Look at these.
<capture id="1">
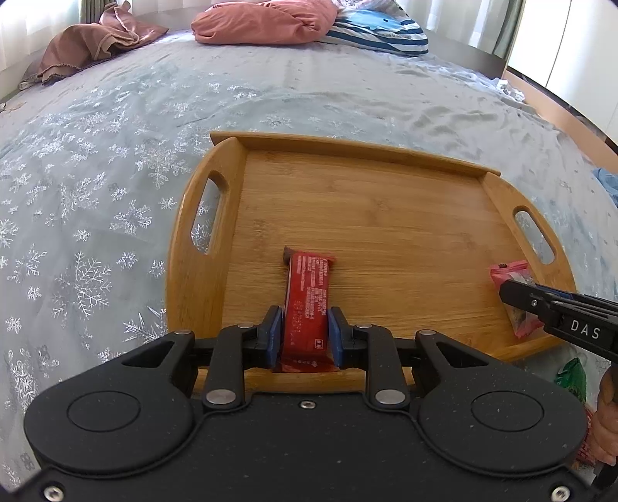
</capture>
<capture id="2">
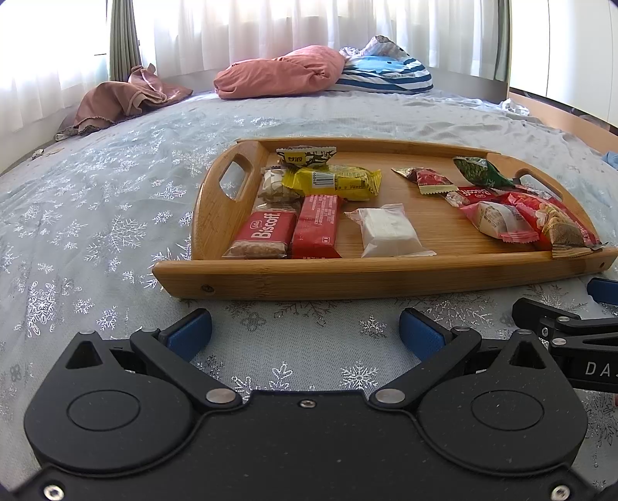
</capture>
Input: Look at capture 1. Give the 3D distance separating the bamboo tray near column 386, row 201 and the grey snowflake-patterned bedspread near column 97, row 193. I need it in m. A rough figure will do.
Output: Around 0.29 meters.
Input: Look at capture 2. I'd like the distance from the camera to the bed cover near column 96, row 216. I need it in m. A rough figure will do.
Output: Around 0.24 meters.
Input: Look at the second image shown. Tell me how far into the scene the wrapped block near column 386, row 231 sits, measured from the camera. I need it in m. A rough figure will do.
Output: Around 0.17 meters.
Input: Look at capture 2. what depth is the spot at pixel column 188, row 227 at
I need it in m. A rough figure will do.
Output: Around 0.21 meters.
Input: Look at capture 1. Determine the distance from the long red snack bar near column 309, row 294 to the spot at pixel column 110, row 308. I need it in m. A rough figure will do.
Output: Around 0.14 meters.
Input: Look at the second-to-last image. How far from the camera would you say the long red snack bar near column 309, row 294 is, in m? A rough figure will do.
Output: Around 0.17 meters.
